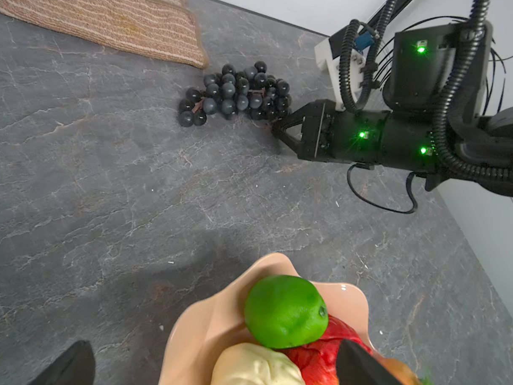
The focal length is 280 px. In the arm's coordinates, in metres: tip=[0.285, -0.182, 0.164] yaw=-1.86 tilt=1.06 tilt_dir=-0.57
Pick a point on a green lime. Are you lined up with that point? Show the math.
Green lime: at (285, 307)
Where the gripper would land if it went straight down: (121, 364)
Offset right in the picture ≈ 0.089 m
Offset up in the picture ≈ 0.030 m
Picture right, in the arm's axes = (cos(yaw), sin(yaw)) = (cos(-1.86), sin(-1.86)) = (-0.285, -0.958)
Picture up, in the arm's axes = (-sin(yaw), cos(yaw)) = (0.958, -0.285)
Move = offset right · picture right + offset up · picture up = 0.089 · (-0.285, -0.958) + 0.030 · (0.958, -0.285) = (0.003, -0.094) m
Target = tip + move = (0.285, -0.182) + (0.003, -0.094) = (0.288, -0.276) m
Distance to move = √(0.003² + (-0.094)²) = 0.094 m
Lined up (within 0.02 m)? 0.094 ≥ 0.02, so no
